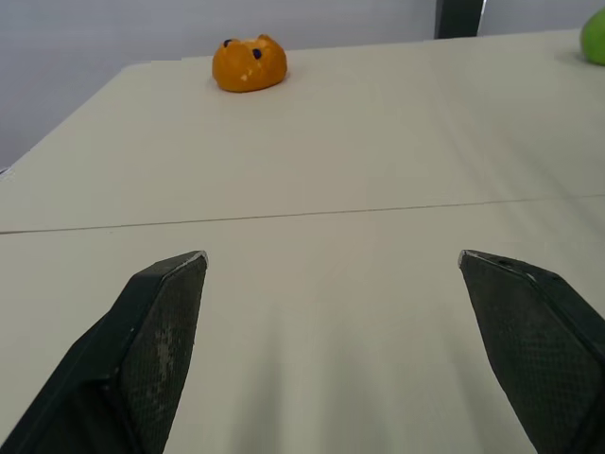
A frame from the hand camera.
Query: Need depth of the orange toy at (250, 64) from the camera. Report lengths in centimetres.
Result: Roughly 39.8 centimetres from the viewpoint.
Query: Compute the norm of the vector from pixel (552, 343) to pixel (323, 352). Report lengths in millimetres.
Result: Looks like 102 millimetres.
